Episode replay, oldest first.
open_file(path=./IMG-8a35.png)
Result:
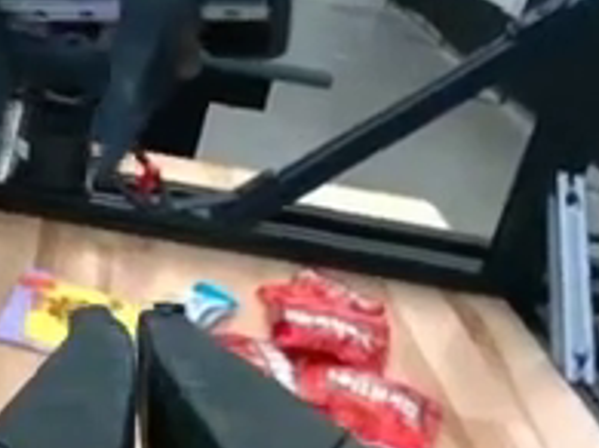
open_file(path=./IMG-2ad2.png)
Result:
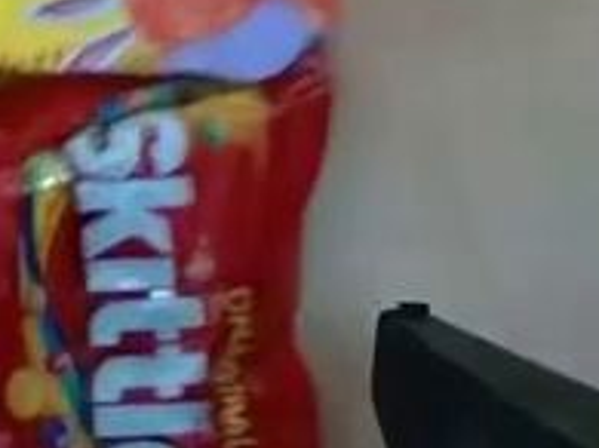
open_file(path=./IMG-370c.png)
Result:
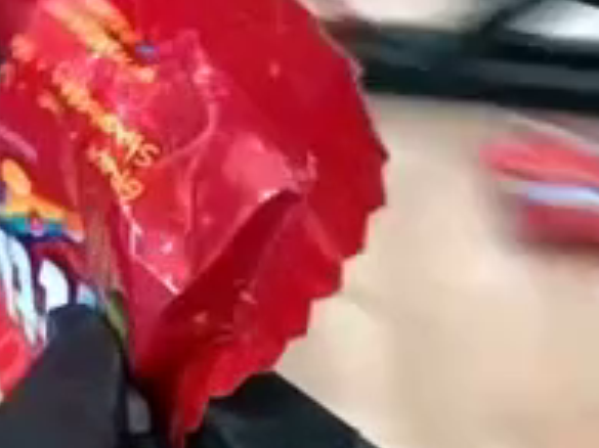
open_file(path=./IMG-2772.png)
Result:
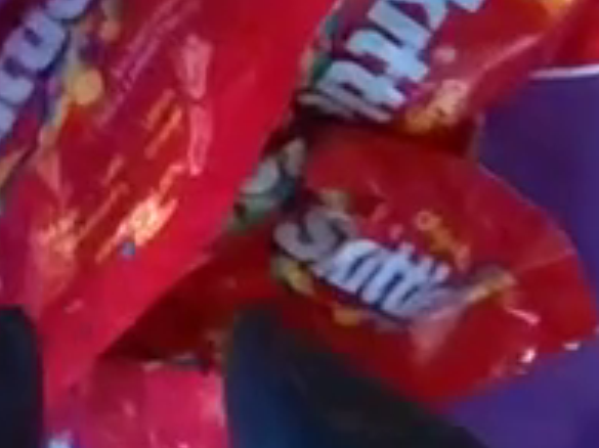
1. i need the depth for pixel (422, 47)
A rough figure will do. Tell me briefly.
Around 15 cm.
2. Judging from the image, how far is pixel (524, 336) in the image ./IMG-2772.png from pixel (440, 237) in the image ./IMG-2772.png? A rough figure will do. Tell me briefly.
Close to 2 cm.
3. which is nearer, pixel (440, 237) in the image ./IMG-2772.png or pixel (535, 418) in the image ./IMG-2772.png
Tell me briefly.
Pixel (440, 237) in the image ./IMG-2772.png, it seems.
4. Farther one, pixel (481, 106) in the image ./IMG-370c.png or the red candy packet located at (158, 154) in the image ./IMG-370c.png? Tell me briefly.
Pixel (481, 106) in the image ./IMG-370c.png is farther.
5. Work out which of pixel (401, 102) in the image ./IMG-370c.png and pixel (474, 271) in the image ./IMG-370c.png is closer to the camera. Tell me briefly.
pixel (474, 271) in the image ./IMG-370c.png
